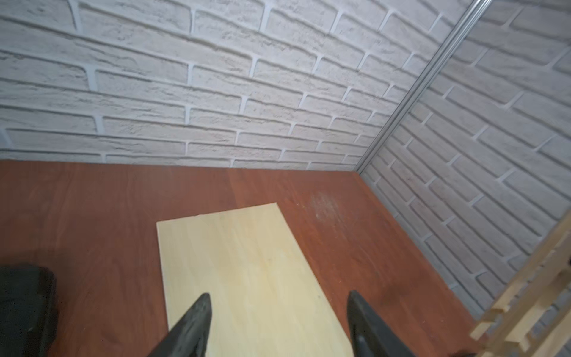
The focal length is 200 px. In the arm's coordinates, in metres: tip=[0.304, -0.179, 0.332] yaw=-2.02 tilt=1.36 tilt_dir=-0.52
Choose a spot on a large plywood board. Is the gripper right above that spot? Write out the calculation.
Large plywood board: pixel (233, 254)
Where the gripper would land: below the image
Offset right in the image ≈ -0.001 m
Offset up in the image ≈ 0.205 m
Image right, in the arm's axes = (cos(yaw), sin(yaw)) = (cos(-2.02), sin(-2.02)) = (-0.434, -0.901)
Image up, in the arm's axes = (-sin(yaw), cos(yaw)) = (0.901, -0.434)
Move = offset right × image right + offset up × image up = -0.001 × (-0.434, -0.901) + 0.205 × (0.901, -0.434) = (0.185, -0.088) m
New position = tip + move = (0.304, -0.179) + (0.185, -0.088) = (0.489, -0.267) m
Length of the move = √(0.185² + (-0.088)²) = 0.205 m
Lined up (within 0.02 m)? 0.205 ≥ 0.02, so no
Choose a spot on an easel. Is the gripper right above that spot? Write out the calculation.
Easel: pixel (510, 337)
Where the gripper would land: below the image
Offset right in the image ≈ 0.348 m
Offset up in the image ≈ 0.039 m
Image right, in the arm's axes = (cos(yaw), sin(yaw)) = (cos(-2.02), sin(-2.02)) = (-0.434, -0.901)
Image up, in the arm's axes = (-sin(yaw), cos(yaw)) = (0.901, -0.434)
Move = offset right × image right + offset up × image up = 0.348 × (-0.434, -0.901) + 0.039 × (0.901, -0.434) = (-0.116, -0.330) m
New position = tip + move = (0.304, -0.179) + (-0.116, -0.330) = (0.188, -0.509) m
Length of the move = √((-0.116)² + (-0.330)²) = 0.350 m
Lined up (within 0.02 m)? 0.350 ≥ 0.02, so no
